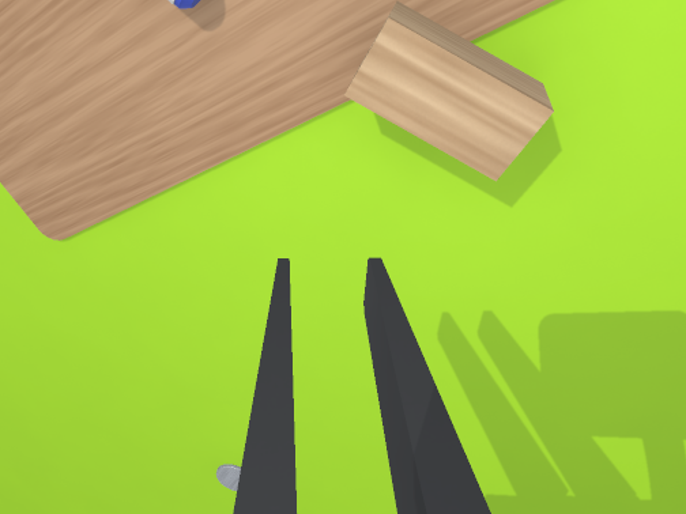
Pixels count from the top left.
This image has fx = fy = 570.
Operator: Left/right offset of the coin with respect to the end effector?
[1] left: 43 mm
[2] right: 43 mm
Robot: 1
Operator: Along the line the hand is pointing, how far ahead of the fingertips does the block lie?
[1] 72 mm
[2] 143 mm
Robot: 1
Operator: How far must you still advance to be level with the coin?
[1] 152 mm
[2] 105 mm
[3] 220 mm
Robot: 2
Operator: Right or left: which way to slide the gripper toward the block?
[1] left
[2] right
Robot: 2
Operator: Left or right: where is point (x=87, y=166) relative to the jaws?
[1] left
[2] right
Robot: 1
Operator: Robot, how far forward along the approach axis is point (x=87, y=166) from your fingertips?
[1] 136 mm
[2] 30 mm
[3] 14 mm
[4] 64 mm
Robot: 1
